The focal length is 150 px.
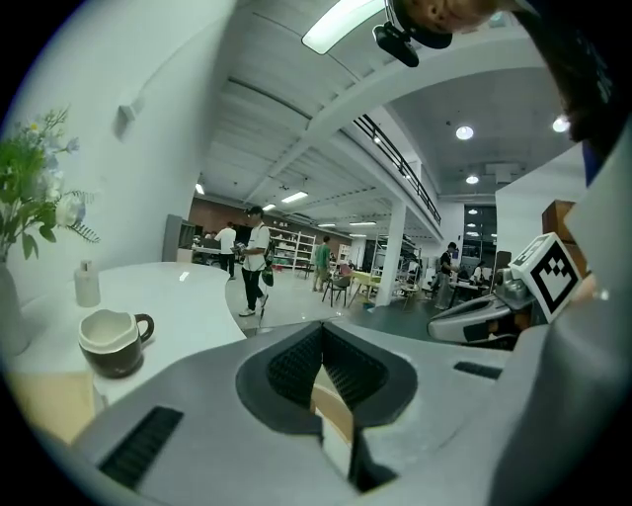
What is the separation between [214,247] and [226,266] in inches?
21.85

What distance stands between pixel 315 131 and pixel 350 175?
58.35 inches

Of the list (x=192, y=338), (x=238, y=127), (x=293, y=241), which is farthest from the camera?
(x=293, y=241)

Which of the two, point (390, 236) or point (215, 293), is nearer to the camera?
point (215, 293)

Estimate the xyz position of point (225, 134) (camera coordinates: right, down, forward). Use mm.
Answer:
(-1548, -1927, 1854)

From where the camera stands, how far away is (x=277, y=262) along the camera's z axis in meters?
4.814

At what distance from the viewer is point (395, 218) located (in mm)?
3049

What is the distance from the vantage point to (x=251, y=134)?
1.905 meters

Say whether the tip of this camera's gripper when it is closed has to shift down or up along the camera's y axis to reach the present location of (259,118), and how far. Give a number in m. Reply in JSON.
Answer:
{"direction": "up", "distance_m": 1.890}

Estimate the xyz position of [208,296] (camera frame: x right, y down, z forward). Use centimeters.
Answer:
(-36.3, 15.2, 41.4)

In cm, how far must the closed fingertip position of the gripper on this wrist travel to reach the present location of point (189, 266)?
92.1

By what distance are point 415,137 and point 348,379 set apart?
563.7cm

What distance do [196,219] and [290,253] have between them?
129.42 inches

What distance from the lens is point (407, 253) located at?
11.884 feet

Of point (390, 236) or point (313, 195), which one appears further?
point (313, 195)

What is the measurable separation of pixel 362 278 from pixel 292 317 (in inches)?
80.13

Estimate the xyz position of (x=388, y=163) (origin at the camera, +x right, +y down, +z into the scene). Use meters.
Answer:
(1.259, -1.585, 2.328)

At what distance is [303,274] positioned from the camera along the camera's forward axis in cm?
521.1

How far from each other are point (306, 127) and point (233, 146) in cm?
158.9

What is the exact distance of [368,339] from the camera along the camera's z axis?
7.3cm

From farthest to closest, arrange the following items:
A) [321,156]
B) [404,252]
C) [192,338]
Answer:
[404,252], [321,156], [192,338]

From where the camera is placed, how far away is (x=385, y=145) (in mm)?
2693

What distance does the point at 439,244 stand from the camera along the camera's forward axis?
5.599m

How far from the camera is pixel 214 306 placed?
0.368 m

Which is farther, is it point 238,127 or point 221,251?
point 221,251

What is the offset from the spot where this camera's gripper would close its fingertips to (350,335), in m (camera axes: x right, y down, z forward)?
(0.010, -0.003, -0.029)

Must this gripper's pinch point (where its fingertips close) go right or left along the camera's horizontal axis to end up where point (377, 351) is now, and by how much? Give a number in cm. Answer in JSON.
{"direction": "right", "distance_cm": 2.1}
